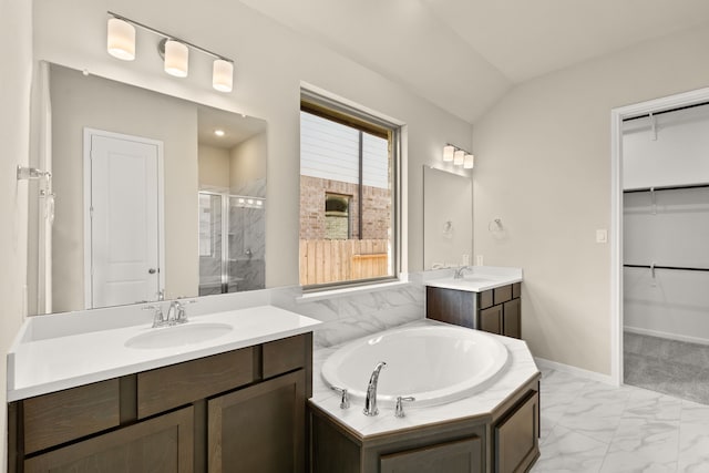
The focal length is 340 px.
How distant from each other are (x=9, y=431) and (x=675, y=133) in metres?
5.39

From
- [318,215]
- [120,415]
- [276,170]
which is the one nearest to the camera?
[120,415]

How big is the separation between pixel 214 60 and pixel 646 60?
3.20 m

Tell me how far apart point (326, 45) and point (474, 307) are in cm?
221

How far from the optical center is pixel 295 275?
2.15 m

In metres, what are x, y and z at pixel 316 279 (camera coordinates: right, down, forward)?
(-0.27, 0.31, 2.41)

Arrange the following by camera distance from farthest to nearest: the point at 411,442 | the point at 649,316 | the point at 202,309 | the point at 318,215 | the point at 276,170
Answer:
the point at 649,316
the point at 318,215
the point at 276,170
the point at 202,309
the point at 411,442

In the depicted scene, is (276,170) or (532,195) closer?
(276,170)

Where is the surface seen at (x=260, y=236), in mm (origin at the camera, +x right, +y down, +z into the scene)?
(-549, 0, 1990)

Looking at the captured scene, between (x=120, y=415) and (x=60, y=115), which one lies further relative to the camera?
(x=60, y=115)

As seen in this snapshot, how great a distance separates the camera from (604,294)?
286 cm

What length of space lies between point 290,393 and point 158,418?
1.71ft

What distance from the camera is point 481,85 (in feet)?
10.6

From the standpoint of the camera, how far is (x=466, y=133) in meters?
3.62

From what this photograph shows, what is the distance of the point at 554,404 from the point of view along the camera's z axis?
2520 millimetres

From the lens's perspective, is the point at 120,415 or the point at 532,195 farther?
the point at 532,195

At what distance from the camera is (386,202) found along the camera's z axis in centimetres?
289

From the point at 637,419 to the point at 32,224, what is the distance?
140 inches

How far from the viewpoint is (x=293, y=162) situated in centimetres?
215

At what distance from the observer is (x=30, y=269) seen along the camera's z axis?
4.27 ft

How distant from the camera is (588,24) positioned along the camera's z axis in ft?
8.27

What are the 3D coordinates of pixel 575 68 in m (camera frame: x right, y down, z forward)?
(1.96, -1.49, 3.01)

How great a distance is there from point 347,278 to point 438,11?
2.01 metres
